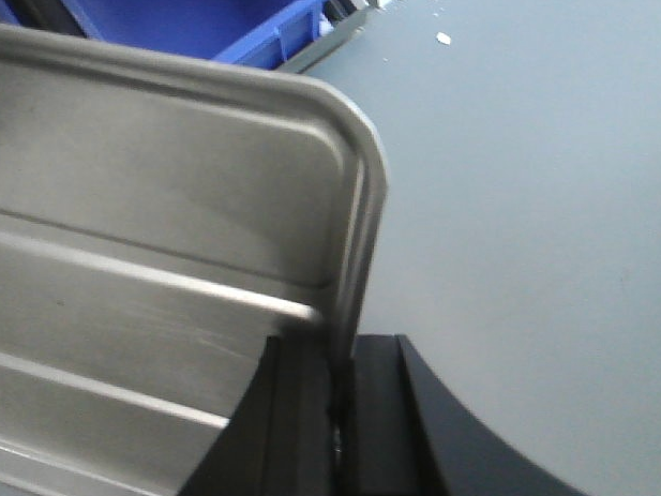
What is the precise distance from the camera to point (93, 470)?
0.601ft

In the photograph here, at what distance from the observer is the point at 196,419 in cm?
15.7

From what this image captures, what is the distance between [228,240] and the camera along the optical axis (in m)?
0.128

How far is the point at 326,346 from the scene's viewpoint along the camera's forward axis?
0.356 ft

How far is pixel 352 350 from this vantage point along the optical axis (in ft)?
0.347

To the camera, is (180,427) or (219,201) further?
(180,427)

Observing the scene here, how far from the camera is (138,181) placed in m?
0.123

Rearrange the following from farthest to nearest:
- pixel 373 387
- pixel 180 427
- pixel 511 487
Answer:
pixel 180 427 → pixel 373 387 → pixel 511 487

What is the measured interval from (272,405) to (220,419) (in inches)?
2.60

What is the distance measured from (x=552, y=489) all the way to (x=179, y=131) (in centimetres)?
9.2

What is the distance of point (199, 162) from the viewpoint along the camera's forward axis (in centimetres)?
11.4

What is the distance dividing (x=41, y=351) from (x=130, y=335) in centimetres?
3.2

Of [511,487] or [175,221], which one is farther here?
[175,221]

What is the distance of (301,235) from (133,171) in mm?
41

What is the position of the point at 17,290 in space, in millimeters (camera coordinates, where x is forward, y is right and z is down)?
(147, -85, 12)

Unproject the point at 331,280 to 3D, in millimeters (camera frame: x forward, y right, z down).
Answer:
(117, 0, 7)

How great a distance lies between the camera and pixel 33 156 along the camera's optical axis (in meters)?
0.126

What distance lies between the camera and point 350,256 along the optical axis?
0.365 ft

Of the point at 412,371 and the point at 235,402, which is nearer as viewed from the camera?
the point at 412,371

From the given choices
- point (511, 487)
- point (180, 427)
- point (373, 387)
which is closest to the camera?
point (511, 487)

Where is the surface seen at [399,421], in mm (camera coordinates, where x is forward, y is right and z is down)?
(89, 11, 29)

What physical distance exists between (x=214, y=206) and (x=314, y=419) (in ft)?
0.181

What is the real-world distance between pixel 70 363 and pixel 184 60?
0.330 ft
